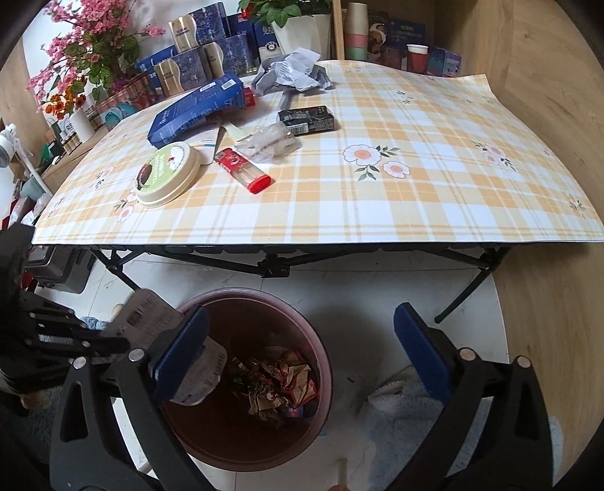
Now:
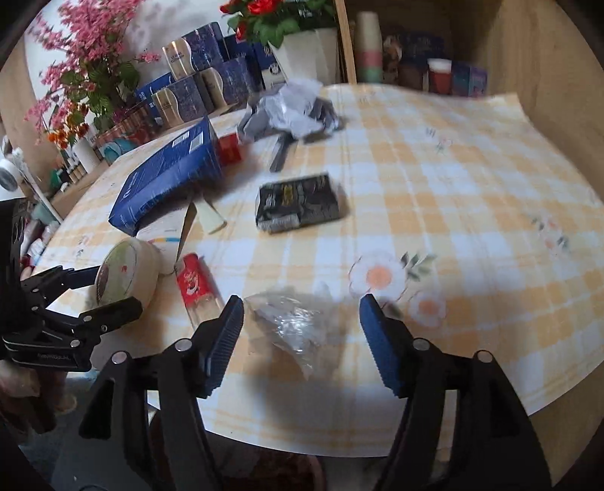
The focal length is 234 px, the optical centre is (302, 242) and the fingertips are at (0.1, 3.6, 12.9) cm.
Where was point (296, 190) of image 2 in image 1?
[305, 112]
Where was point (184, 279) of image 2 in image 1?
[227, 159]
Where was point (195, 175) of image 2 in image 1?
[230, 103]
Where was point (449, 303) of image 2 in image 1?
[411, 168]
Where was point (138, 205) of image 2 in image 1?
[179, 124]
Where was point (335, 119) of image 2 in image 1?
[327, 81]
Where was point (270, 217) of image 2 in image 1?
[289, 124]
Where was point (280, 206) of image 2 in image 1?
[295, 119]
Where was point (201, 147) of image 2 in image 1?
[235, 86]
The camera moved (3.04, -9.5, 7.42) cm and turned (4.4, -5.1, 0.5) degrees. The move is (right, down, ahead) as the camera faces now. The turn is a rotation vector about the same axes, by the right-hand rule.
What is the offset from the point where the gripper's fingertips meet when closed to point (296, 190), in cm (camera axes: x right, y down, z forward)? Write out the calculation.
In image 1: (305, 112)
Lens distortion: too large to triangulate
Estimated depth ≈ 18.9 cm
Right of the camera = (x - centre x) · depth / focal length = (296 - 302) · 18.9 / 234 = -0.5 cm
Down from the camera = (y - centre y) · depth / focal length = (190 - 242) · 18.9 / 234 = -4.2 cm
From the fingertips = (right, down, depth) - fingertips = (-0.5, -4.2, 18.9) - (0.1, 3.6, 12.9) = (-0.6, -7.8, 6.0) cm
If I closed now, would that point be between the fingertips? no
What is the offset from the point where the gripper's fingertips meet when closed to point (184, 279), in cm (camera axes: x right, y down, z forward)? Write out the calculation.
In image 1: (227, 159)
Lens distortion: too large to triangulate
Estimated depth ≈ 15.8 cm
Right of the camera ≈ -8.8 cm
Down from the camera ≈ 2.8 cm
From the fingertips = (right, down, depth) - fingertips = (-8.8, 2.8, 15.8) - (0.1, 3.6, 12.9) = (-8.9, -0.8, 2.9) cm
If I closed now, would that point be between the fingertips? no
